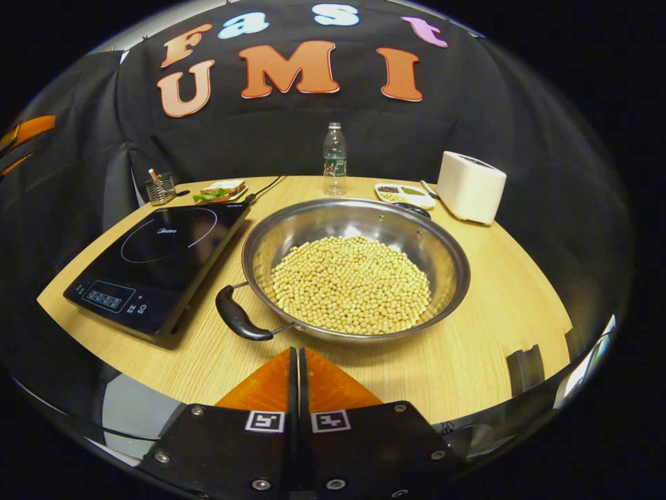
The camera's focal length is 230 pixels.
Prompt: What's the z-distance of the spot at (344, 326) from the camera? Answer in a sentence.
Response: The spot at (344, 326) is at a depth of 23.2cm.

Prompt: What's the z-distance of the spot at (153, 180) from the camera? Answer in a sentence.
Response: The spot at (153, 180) is at a depth of 49.0cm.

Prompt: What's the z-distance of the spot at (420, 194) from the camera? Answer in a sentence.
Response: The spot at (420, 194) is at a depth of 61.0cm.

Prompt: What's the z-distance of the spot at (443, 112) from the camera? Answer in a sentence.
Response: The spot at (443, 112) is at a depth of 64.8cm.

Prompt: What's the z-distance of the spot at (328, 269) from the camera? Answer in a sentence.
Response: The spot at (328, 269) is at a depth of 30.8cm.

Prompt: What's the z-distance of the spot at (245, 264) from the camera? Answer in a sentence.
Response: The spot at (245, 264) is at a depth of 22.1cm.

